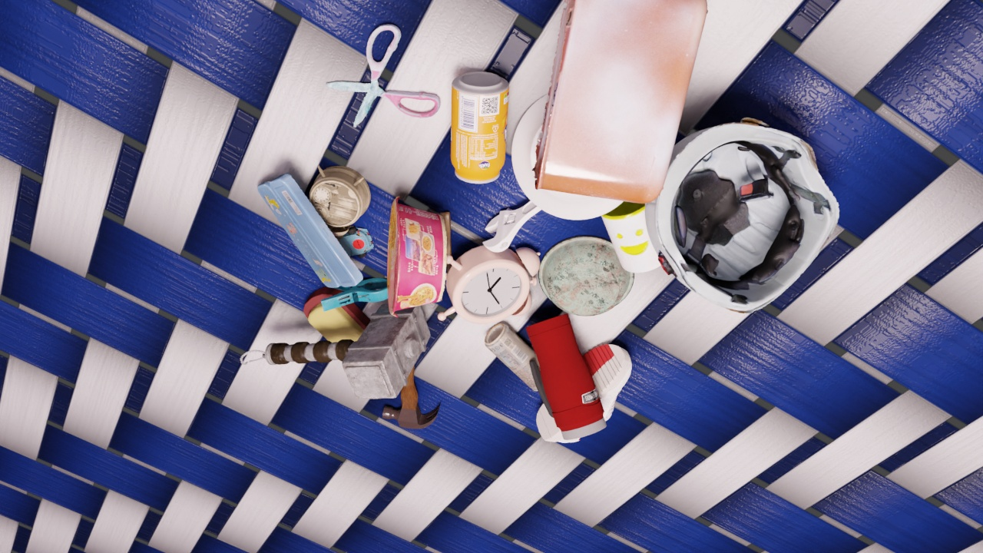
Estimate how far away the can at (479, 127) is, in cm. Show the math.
Opposite edges: (480, 71), (478, 184)
Actual span across the view ≈ 16.0 cm
Span in pixels = √((480 − 478)² + (184 − 71)²) = 113 px
Focal length ≈ 700 px
Depth = focal length × actual span ÷ span in pixels = 700 × 16.0 ÷ 113 = 99.1 cm
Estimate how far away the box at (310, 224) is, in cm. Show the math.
Opposite edges: (271, 180), (347, 287)
Actual span across the view ≈ 21.1 cm
Span in pixels = √((347 − 271)² + (287 − 180)²) = 131 px
Depth = focal length × actual span ÷ span in pixels = 700 × 21.1 ÷ 131 = 112.7 cm
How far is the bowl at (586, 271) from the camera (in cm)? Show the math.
Opposite edges: (538, 276), (634, 276)
Actual span across the view ≈ 15.7 cm
Span in pixels = 634 − 538 = 96 px
Depth = focal length × actual span ÷ span in pixels = 700 × 15.7 ÷ 96 = 114.5 cm
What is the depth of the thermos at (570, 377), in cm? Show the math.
Opposite edges: (544, 320), (584, 436)
Actual span across the view ≈ 20.9 cm
Span in pixels = √((584 − 544)² + (436 − 320)²) = 123 px
Depth = focal length × actual span ÷ span in pixels = 700 × 20.9 ÷ 123 = 118.9 cm
